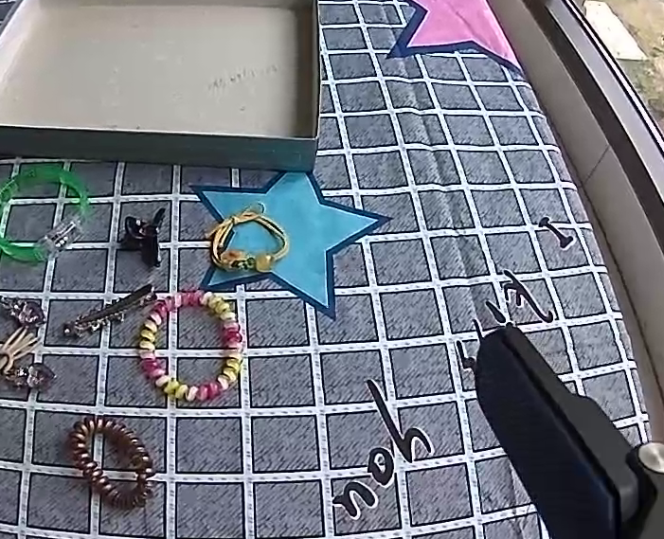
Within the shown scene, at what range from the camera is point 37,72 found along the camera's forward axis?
44.7cm

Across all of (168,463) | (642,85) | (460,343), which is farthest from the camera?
(642,85)

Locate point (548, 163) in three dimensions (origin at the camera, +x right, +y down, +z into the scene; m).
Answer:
(0.181, -0.080, 0.454)

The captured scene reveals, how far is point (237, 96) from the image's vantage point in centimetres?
45.1

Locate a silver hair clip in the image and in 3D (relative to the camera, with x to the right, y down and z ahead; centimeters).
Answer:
(111, 311), at (-13.6, 2.9, 34.6)

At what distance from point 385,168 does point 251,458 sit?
23.2 cm

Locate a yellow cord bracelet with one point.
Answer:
(245,242)

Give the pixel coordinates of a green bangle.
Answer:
(37, 224)

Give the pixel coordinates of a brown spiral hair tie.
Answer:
(111, 460)

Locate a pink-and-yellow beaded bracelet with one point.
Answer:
(191,344)

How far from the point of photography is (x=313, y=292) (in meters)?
0.375

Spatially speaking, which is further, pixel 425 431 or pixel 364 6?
pixel 364 6

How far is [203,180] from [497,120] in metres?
0.251

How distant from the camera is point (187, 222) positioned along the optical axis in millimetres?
391

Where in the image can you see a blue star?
(310,228)

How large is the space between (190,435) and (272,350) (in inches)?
2.82

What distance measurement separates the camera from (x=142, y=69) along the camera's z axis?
458mm

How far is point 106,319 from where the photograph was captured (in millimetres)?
346

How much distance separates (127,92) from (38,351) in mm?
230

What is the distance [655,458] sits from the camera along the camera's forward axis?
0.258 feet

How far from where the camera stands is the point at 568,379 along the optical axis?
0.361 metres

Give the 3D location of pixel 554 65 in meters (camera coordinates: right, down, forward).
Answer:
(0.535, -0.445, 1.232)

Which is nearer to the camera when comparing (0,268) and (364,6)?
(0,268)
